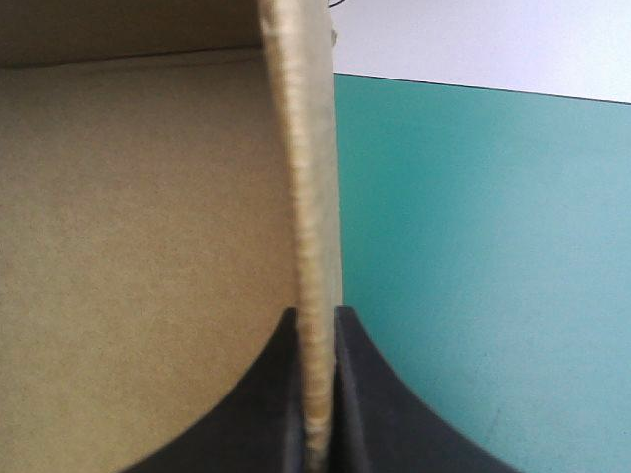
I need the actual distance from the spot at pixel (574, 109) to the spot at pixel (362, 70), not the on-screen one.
21.7 cm

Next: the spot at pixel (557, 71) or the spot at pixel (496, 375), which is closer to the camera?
the spot at pixel (496, 375)

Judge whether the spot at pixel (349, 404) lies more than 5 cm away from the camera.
yes

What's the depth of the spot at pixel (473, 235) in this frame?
41.0 cm

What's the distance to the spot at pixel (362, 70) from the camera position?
53.5 cm

